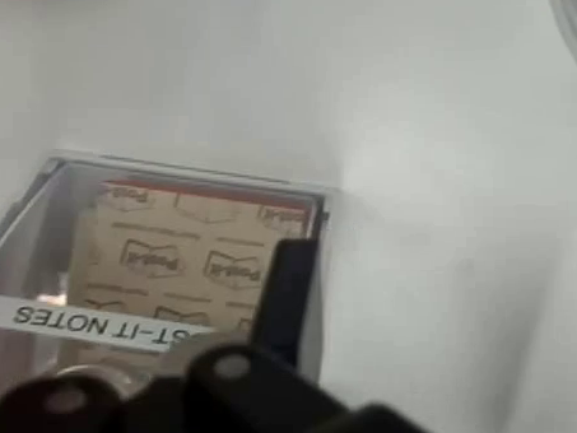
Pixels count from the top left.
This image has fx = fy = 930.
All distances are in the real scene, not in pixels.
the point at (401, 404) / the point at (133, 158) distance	168 mm
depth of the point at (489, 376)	417 mm
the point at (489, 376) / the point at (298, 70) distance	170 mm
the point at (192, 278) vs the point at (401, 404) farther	the point at (401, 404)
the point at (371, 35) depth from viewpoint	330 mm
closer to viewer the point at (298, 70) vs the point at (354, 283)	the point at (298, 70)
